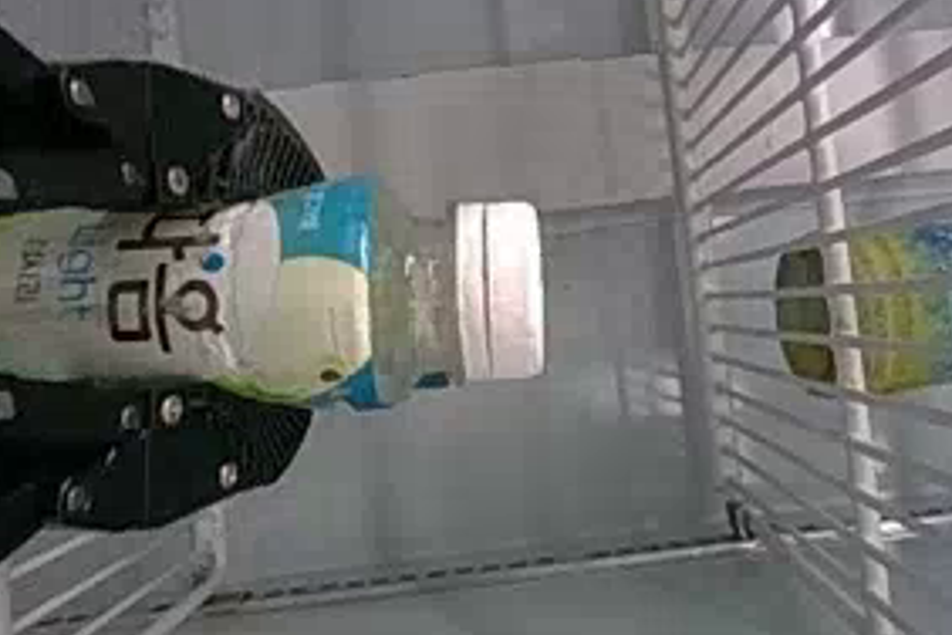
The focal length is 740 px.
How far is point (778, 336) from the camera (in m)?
0.294
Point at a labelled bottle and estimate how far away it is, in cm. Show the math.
Location: (305, 298)
Endpoints: (241, 204), (241, 393)
Apparent size = 393 - 204 = 189 px
True size ≈ 3.8 cm
Depth = focal length · true size / apparent size = 740 · 3.8 / 189 = 14.9 cm
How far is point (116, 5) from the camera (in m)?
0.406
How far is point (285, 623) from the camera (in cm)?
34.9
